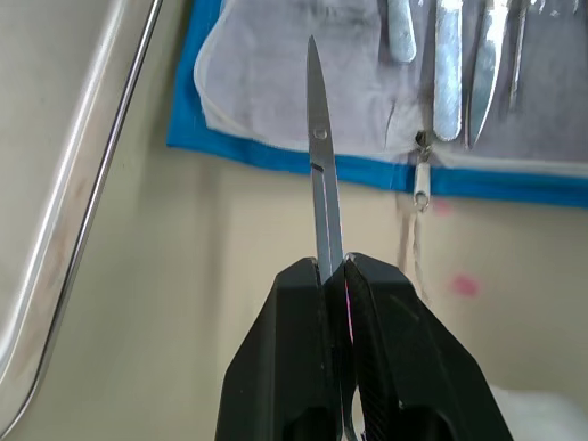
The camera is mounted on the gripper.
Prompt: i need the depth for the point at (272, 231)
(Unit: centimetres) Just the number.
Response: 16.2

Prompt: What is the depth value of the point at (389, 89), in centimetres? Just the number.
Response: 16.3

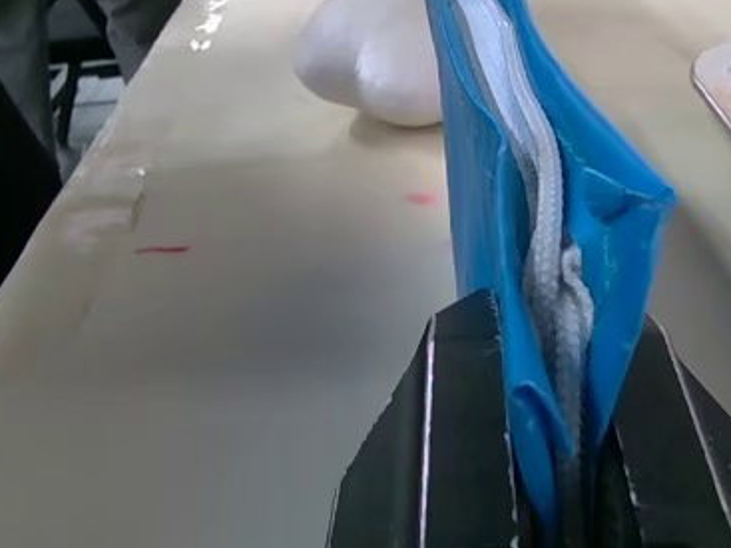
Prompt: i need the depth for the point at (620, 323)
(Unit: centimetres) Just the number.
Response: 6.7

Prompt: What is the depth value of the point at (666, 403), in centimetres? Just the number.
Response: 6.7

